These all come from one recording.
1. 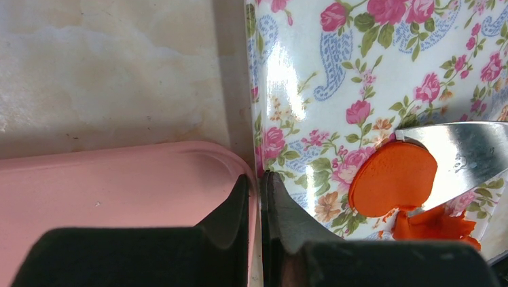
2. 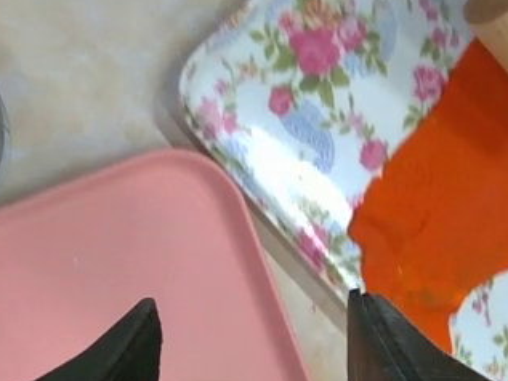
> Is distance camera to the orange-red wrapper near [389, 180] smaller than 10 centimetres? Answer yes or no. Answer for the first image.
No
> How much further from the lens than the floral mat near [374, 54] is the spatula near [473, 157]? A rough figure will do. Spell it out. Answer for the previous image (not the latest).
Five centimetres
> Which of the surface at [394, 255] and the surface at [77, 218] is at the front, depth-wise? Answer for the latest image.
The surface at [77, 218]
